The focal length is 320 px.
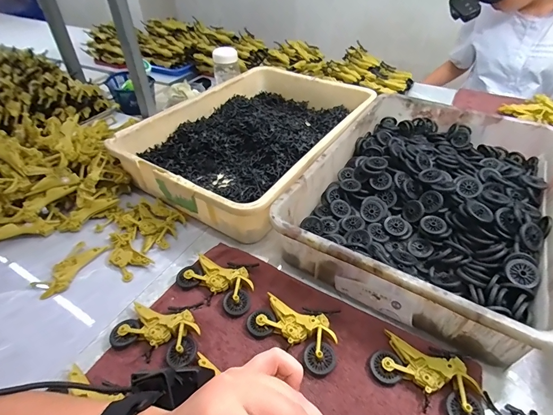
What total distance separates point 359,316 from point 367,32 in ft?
7.604

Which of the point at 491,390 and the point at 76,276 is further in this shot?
the point at 76,276

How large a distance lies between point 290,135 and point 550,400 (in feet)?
1.833

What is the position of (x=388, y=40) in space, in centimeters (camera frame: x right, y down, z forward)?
(75.7, -112.8, 214.3)

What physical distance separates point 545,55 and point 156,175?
111.8cm

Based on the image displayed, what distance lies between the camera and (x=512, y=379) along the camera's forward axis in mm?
376

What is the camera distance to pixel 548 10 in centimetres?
88.3

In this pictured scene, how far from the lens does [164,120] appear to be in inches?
26.73

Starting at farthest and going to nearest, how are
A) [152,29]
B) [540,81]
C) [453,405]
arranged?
[152,29], [540,81], [453,405]

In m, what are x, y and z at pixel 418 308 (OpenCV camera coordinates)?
(0.175, 0.124, 0.396)

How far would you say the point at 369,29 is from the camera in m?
2.215

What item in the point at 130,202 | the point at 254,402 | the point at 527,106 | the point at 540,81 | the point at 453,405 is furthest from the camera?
the point at 540,81

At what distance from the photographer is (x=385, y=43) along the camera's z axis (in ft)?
7.107

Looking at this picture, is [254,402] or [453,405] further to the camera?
[453,405]

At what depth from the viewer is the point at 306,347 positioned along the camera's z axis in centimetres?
39.3

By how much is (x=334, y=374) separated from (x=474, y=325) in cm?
16.9

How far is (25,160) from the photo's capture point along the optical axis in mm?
537

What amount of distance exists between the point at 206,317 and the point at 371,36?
2.351m

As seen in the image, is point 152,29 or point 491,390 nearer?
point 491,390

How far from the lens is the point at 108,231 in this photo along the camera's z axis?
557mm

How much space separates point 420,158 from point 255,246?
1.093 ft

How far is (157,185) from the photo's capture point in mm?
594

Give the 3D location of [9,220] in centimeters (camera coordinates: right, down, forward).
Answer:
(-44.6, 2.2, 53.7)
